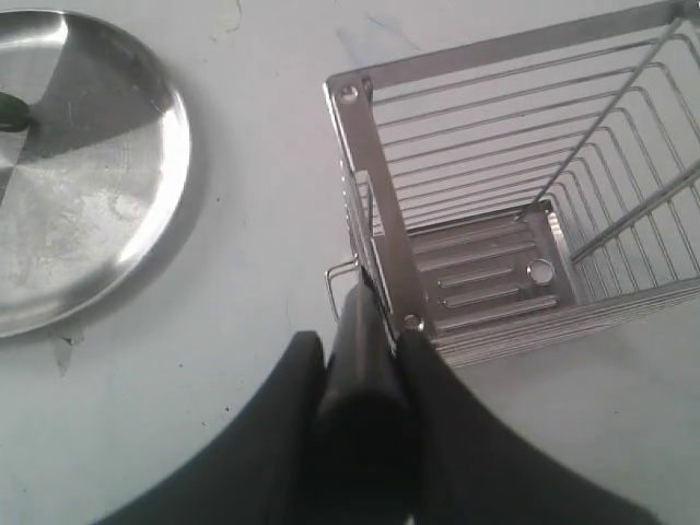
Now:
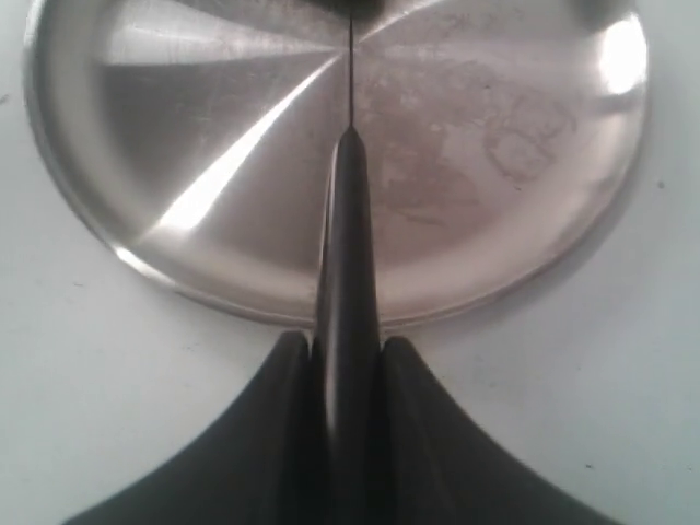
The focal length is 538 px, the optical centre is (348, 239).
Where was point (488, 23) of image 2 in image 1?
[104, 123]
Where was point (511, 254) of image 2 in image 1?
[127, 265]
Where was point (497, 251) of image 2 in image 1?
[119, 266]
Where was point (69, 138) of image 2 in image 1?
out of view
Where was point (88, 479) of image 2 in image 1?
out of view
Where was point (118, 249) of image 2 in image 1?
out of view
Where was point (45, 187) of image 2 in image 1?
out of view
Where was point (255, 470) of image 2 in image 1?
on the gripper
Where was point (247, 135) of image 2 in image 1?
out of view
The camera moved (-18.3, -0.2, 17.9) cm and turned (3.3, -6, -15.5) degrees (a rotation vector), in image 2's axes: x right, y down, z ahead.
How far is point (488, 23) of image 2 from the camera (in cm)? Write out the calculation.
In image 1: (104, 123)
Lens distortion: small
With the camera's turn undone = (104, 123) rotated by (-3.3, 6, 15.5) degrees = (204, 108)
Parallax in x = 204 - 488 = -284 px
Pixels from centre = 204 - 348 = -144 px
Depth = (focal length * move right - pixels from centre * move ahead) / parallax = (538 * (-18.3) - (-144) * 17.9) / (-284) = (-9845.4 - (-2577.6)) / (-284) = -7267.8 / (-284) = 25.6 cm
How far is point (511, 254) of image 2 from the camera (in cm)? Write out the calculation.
In image 1: (127, 265)
Lens distortion: small
With the camera's turn undone = (127, 265) rotated by (-3.3, 6, 15.5) degrees = (186, 244)
Parallax in x = 186 - 511 = -325 px
Pixels from centre = 186 - 348 = -162 px
Depth = (focal length * move right - pixels from centre * move ahead) / parallax = (538 * (-18.3) - (-162) * 17.9) / (-325) = (-9845.4 - (-2899.8)) / (-325) = -6945.6 / (-325) = 21.4 cm
